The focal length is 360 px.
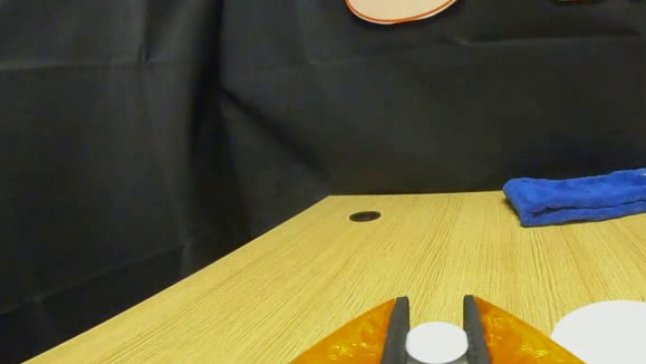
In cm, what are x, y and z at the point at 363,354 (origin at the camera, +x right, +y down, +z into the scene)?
(0.9, 6.5, 10.6)

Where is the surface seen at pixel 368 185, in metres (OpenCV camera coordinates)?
(0.102, 0.010, 0.795)

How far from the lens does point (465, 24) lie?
572 millimetres

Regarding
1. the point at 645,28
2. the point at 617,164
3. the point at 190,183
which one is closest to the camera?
the point at 645,28

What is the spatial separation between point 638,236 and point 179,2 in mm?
996

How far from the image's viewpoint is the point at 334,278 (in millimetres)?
433

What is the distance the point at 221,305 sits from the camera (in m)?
0.39

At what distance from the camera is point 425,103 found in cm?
66.5

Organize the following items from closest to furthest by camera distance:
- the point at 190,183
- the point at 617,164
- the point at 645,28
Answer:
the point at 645,28 < the point at 617,164 < the point at 190,183

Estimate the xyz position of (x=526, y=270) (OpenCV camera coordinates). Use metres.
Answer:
(0.225, 0.124, 0.353)

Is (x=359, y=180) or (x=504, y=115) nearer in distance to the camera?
(x=504, y=115)

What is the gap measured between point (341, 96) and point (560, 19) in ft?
1.58

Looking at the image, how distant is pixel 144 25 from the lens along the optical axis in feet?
1.99

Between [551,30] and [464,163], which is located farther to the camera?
[464,163]

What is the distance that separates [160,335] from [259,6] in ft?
2.64

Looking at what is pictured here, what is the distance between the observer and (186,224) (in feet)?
2.41

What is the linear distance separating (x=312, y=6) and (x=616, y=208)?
78.0cm

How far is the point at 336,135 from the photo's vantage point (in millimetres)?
788

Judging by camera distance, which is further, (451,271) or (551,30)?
(551,30)

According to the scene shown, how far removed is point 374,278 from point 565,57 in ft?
1.77

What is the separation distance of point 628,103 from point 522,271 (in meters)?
0.44

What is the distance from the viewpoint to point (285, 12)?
0.77m

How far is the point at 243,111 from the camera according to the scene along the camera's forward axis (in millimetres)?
867
